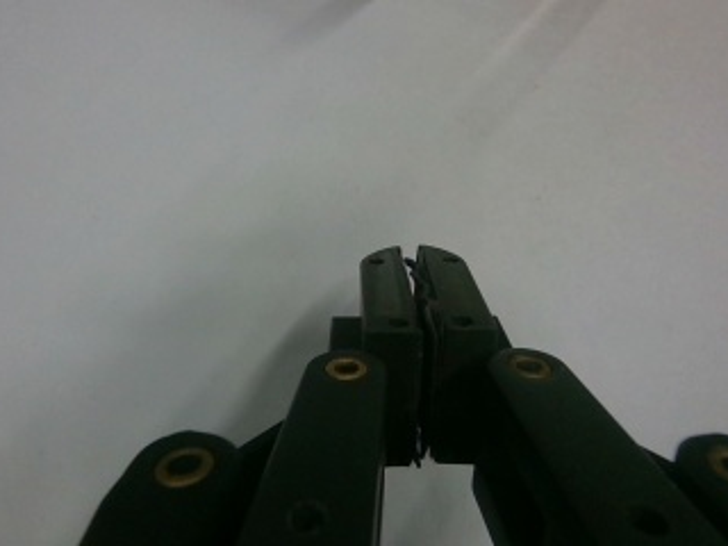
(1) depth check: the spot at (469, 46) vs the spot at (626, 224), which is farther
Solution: the spot at (469, 46)
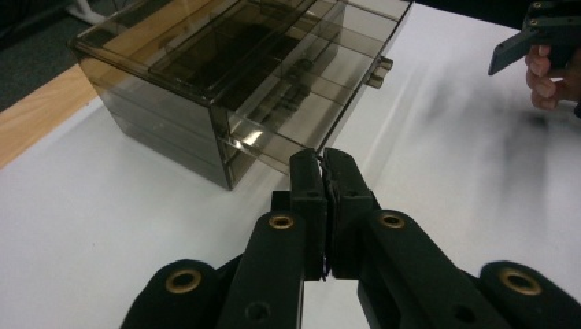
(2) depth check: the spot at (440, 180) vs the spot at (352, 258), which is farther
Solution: the spot at (440, 180)
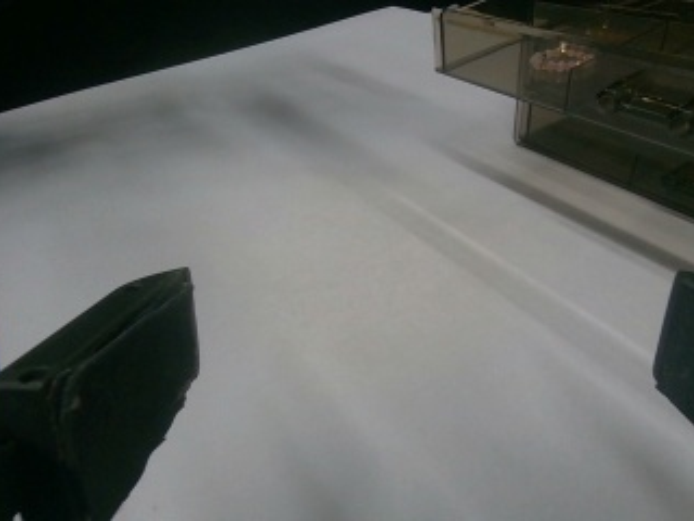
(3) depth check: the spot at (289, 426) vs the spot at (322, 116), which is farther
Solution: the spot at (322, 116)
